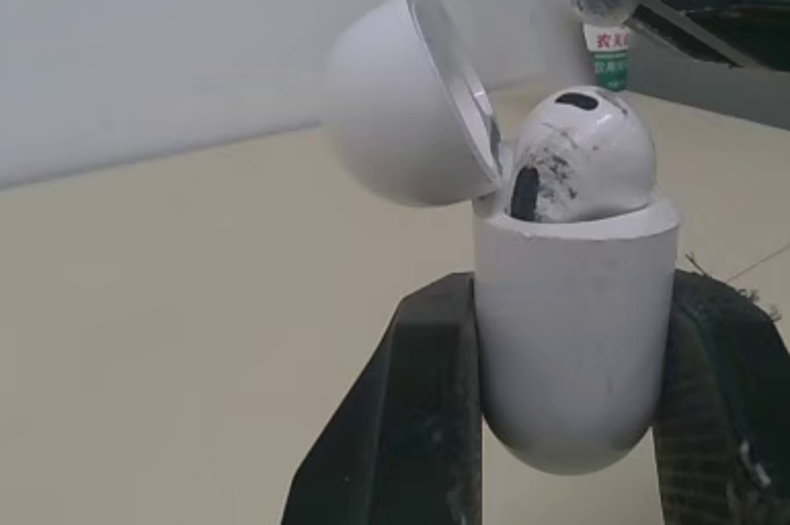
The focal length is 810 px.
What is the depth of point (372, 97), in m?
0.07
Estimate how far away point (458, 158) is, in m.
0.07
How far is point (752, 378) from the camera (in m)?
0.07
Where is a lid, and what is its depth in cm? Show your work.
Location: (407, 111)
Edge pixels: (365, 16), (447, 204)
Apparent size = sqrt((447 - 365)**2 + (204 - 16)**2) = 205 px
Real size ~ 1.9 cm
Depth = focal length * real size / apparent size = 810 * 1.9 / 205 = 7.5 cm
